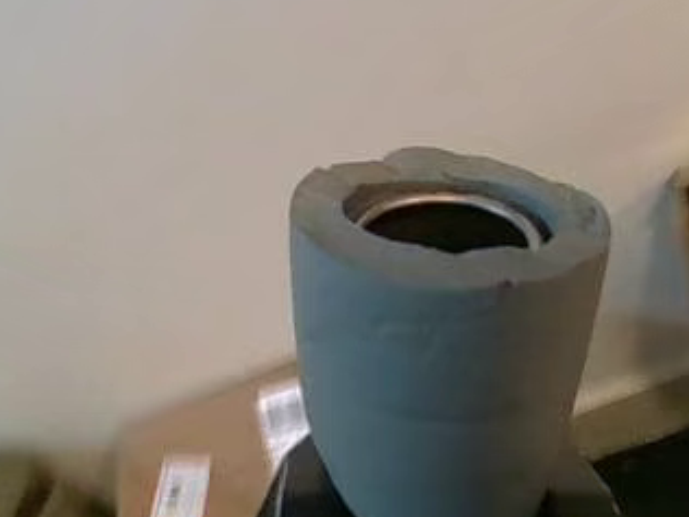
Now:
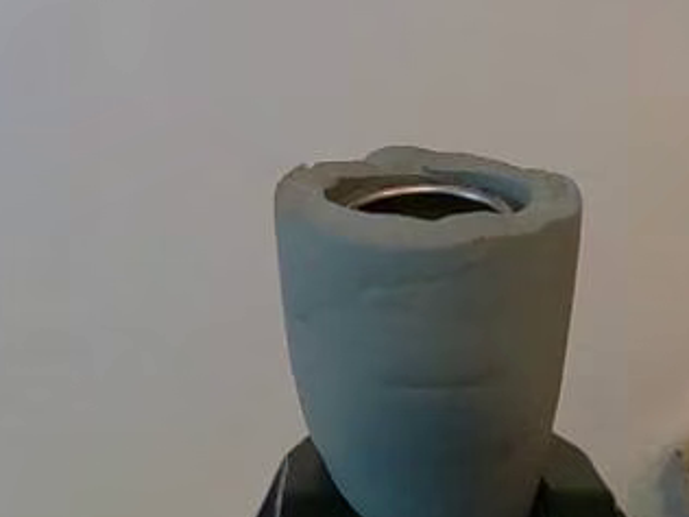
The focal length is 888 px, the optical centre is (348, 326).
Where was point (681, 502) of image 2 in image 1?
[671, 231]
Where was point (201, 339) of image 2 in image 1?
[163, 12]
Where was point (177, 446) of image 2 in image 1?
[143, 138]
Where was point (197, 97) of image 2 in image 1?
out of view
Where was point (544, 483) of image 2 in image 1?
on the gripper
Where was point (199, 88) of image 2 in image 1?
out of view
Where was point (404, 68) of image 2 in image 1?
out of view
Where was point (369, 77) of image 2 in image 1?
out of view
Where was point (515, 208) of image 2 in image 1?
on the gripper
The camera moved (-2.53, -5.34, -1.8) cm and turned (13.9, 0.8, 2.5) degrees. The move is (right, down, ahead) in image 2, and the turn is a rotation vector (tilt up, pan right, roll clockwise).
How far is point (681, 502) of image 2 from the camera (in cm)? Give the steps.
In image 1: (671, 231)
Lens distortion: small
Corrected for the turn = (671, 231) rotated by (-13.9, -0.8, -2.5) degrees = (658, 434)
Disparity in y = 434 - 502 = -68 px
Pixels from centre = 434 - 326 = 108 px
Depth = (focal length * move down - pixels from centre * move ahead) / disparity = (888 * (-5.34) - 108 * (-1.8)) / (-68) = (-4741.92 - (-194.4)) / (-68) = -4547.52 / (-68) = 66.9 cm
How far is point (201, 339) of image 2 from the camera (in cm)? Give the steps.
In image 1: (163, 12)
Lens distortion: small
Corrected for the turn = (163, 12) rotated by (-13.9, -0.8, -2.5) degrees = (152, 247)
Disparity in y = 247 - 339 = -92 px
Pixels from centre = 247 - 326 = -79 px
Depth = (focal length * move down - pixels from centre * move ahead) / disparity = (888 * (-5.34) - (-79) * (-1.8)) / (-92) = (-4741.92 - 142.2) / (-92) = -4884.12 / (-92) = 53.1 cm
